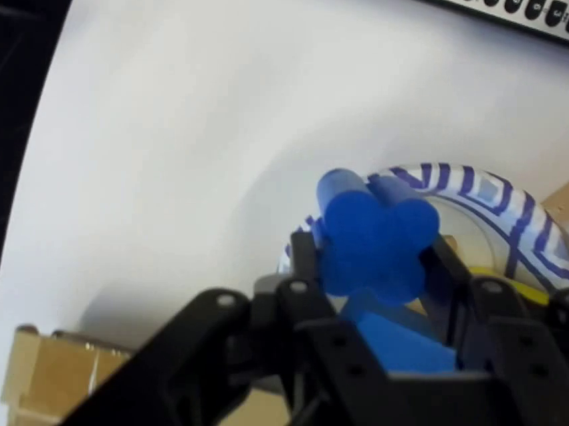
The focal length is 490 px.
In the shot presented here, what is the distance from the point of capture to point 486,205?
239mm

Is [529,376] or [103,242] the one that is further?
[103,242]

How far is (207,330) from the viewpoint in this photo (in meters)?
0.107

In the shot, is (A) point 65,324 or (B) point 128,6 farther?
(A) point 65,324

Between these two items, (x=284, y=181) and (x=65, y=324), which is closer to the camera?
(x=284, y=181)

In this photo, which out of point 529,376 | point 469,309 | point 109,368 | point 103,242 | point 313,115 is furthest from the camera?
point 103,242

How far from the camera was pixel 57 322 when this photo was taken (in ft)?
0.976

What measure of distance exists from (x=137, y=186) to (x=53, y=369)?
0.101 metres

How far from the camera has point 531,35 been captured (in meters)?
0.229

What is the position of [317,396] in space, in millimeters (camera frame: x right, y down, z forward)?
(6, 33, 89)

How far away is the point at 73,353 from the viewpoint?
233 mm

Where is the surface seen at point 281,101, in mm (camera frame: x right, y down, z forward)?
(-2, -59, 256)

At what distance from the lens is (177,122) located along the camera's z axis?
25.9 centimetres

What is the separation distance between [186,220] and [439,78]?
0.509ft

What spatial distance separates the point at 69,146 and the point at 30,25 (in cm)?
82.3

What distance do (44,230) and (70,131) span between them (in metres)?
0.061

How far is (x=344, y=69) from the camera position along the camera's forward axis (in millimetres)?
251

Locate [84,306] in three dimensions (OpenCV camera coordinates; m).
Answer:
(-0.121, 0.056, 0.294)

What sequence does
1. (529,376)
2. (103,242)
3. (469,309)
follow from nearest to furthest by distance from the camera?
(529,376) < (469,309) < (103,242)

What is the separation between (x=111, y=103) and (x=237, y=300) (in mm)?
177

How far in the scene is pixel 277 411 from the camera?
0.808 feet

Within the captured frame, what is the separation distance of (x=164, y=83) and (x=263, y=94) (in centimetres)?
5.2

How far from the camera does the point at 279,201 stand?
0.273 metres
